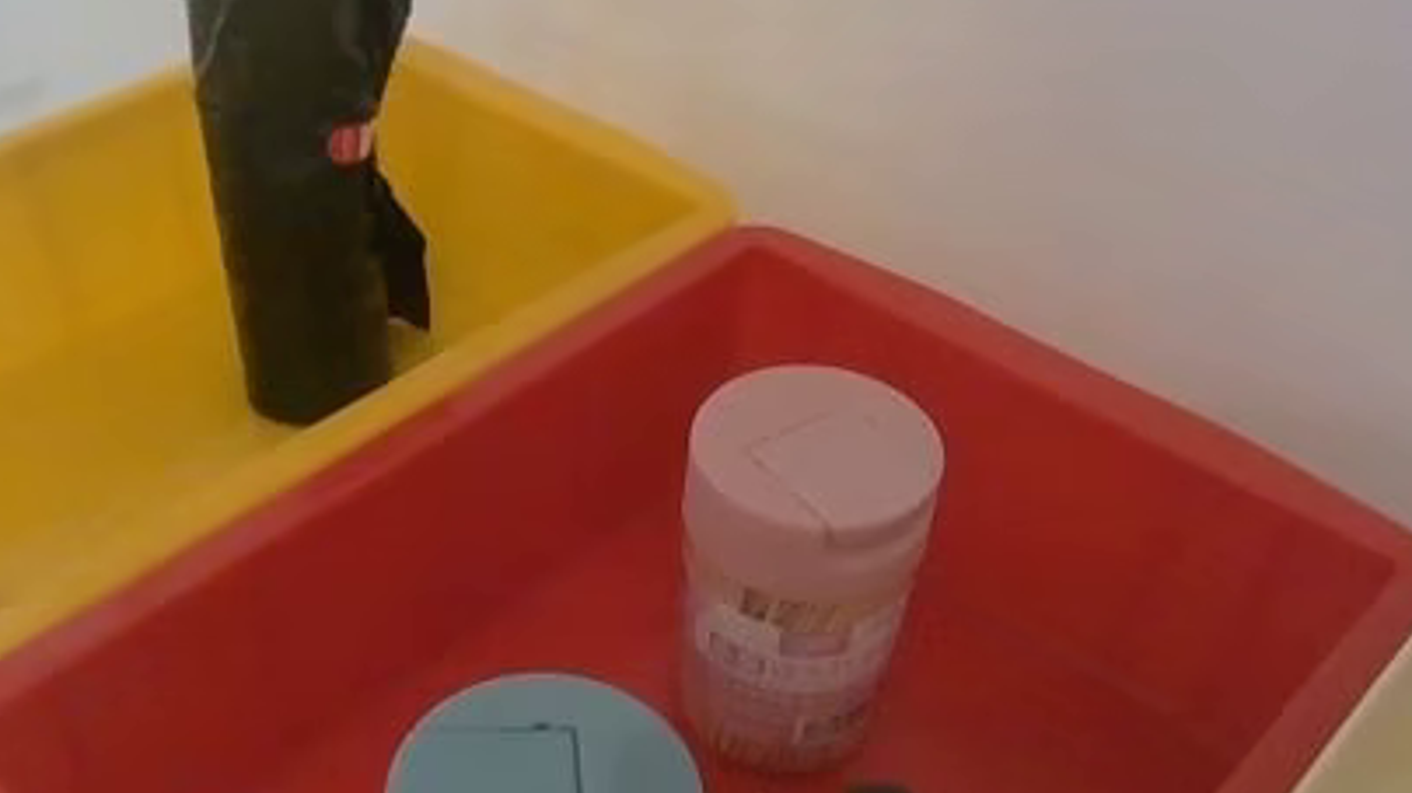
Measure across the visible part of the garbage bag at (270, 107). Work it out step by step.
Physical size ≈ 4.4 cm
Endpoints: (201, 116), (382, 95)
Apparent size = √((382 − 201)² + (116 − 95)²) = 182 px
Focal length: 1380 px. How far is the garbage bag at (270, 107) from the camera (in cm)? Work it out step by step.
Distance = focal length × physical size ÷ apparent size = 1380 × 4.4 ÷ 182 = 33.4 cm
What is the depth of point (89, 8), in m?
0.604
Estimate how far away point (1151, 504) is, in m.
0.292
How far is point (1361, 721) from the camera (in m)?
0.226
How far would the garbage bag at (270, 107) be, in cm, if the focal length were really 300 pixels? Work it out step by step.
Distance = focal length × physical size ÷ apparent size = 300 × 4.4 ÷ 182 = 7.3 cm
